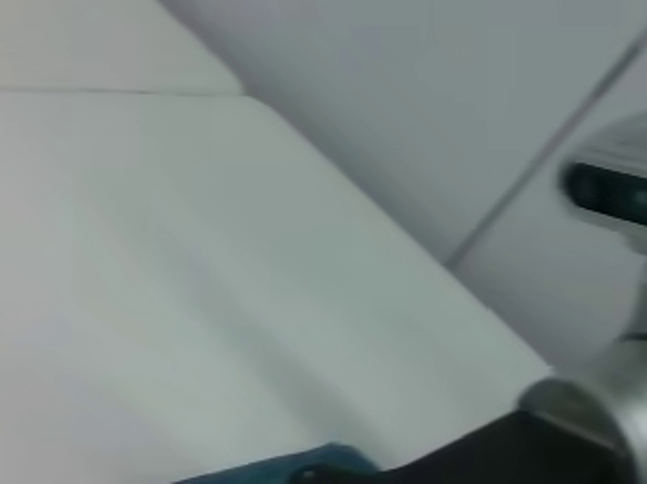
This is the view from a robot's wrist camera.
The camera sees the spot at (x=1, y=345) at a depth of 524 millimeters.
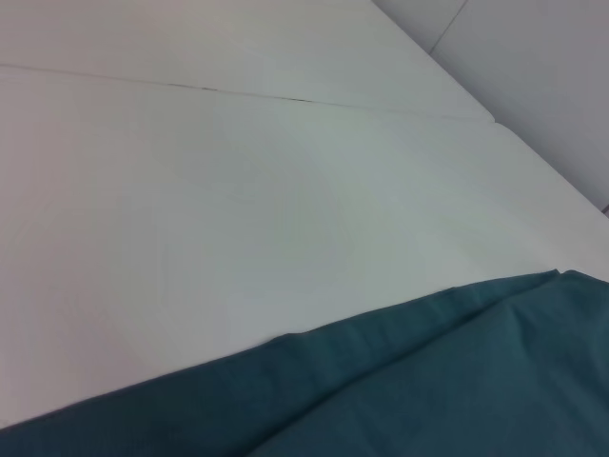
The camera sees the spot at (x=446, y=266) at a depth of 469 millimeters.
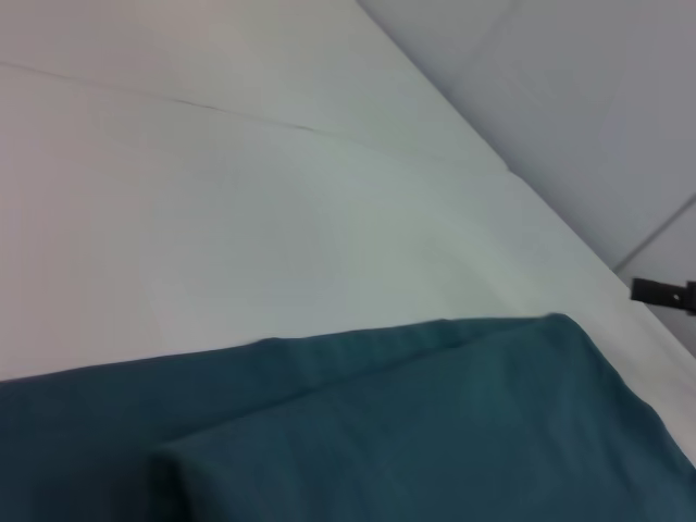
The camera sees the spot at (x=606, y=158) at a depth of 944 millimeters.
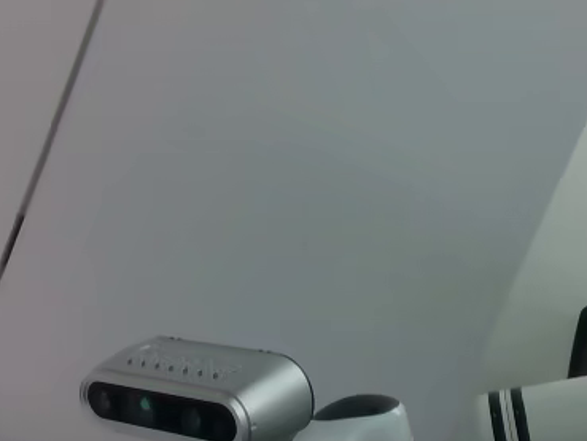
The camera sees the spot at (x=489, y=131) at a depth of 767 millimeters.
